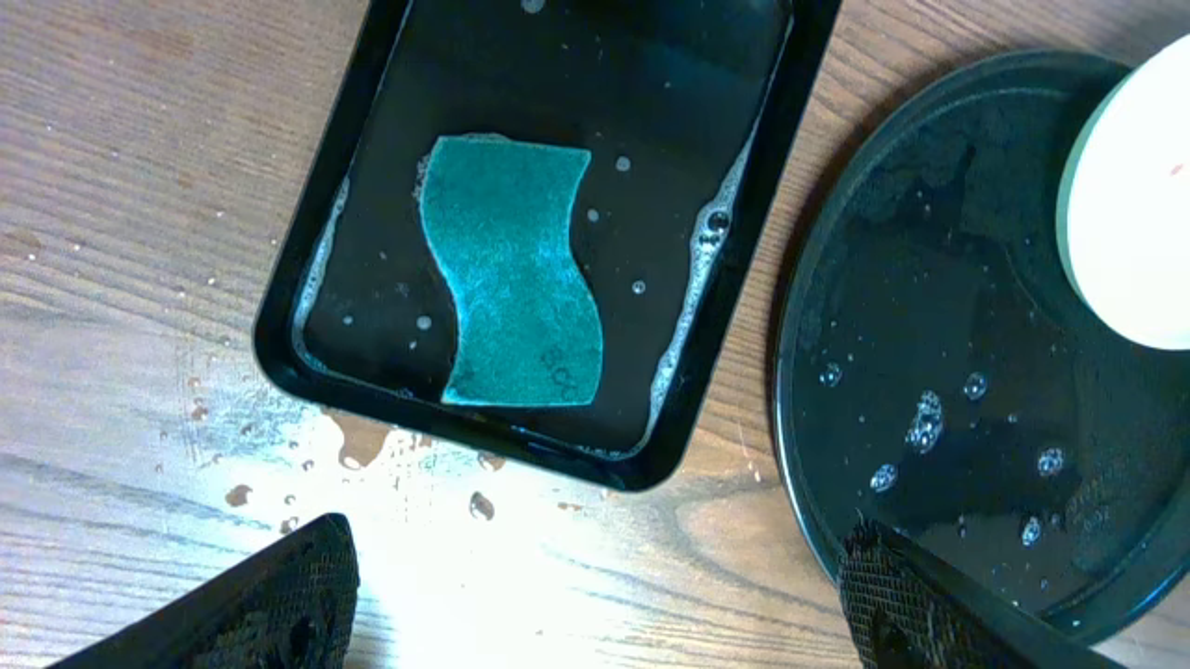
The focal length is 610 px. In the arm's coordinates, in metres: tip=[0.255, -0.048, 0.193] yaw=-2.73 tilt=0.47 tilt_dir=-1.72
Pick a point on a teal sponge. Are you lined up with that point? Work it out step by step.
Teal sponge: at (515, 270)
Spot straight below the gripper: (488, 382)
Error right in the picture ≈ 0.013 m
Error up in the picture ≈ 0.052 m
Picture right, in the arm's axes = (cos(yaw), sin(yaw)) = (cos(-2.73), sin(-2.73)) = (-0.916, -0.400)
Picture up, in the arm's axes = (-sin(yaw), cos(yaw)) = (0.400, -0.916)
Move = error right × picture right + error up × picture up = 0.013 × (-0.916, -0.400) + 0.052 × (0.400, -0.916) = (0.009, -0.053) m
Target = tip + move = (0.255, -0.048) + (0.009, -0.053) = (0.264, -0.101) m
Length of the move = √(0.009² + (-0.053)²) = 0.054 m
Lined up (within 0.02 m)? 0.054 ≥ 0.02, so no
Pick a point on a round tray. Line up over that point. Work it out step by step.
Round tray: at (893, 300)
Spot straight below the gripper: (488, 382)
Error right in the picture ≈ 0.222 m
Error up in the picture ≈ 0.039 m
Picture right, in the arm's axes = (cos(yaw), sin(yaw)) = (cos(-2.73), sin(-2.73)) = (-0.916, -0.400)
Picture up, in the arm's axes = (-sin(yaw), cos(yaw)) = (0.400, -0.916)
Move = error right × picture right + error up × picture up = 0.222 × (-0.916, -0.400) + 0.039 × (0.400, -0.916) = (-0.188, -0.125) m
Target = tip + move = (0.255, -0.048) + (-0.188, -0.125) = (0.067, -0.173) m
Length of the move = √((-0.188)² + (-0.125)²) = 0.226 m
Lined up before moving (within 0.02 m)? 0.226 ≥ 0.02, so no
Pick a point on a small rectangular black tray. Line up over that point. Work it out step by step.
Small rectangular black tray: at (344, 177)
Spot straight below the gripper: (488, 382)
Error right in the picture ≈ -0.061 m
Error up in the picture ≈ 0.091 m
Picture right, in the arm's axes = (cos(yaw), sin(yaw)) = (cos(-2.73), sin(-2.73)) = (-0.916, -0.400)
Picture up, in the arm's axes = (-sin(yaw), cos(yaw)) = (0.400, -0.916)
Move = error right × picture right + error up × picture up = -0.061 × (-0.916, -0.400) + 0.091 × (0.400, -0.916) = (0.092, -0.059) m
Target = tip + move = (0.255, -0.048) + (0.092, -0.059) = (0.347, -0.107) m
Length of the move = √(0.092² + (-0.059)²) = 0.109 m
Lined up before moving (within 0.02 m)? 0.109 ≥ 0.02, so no
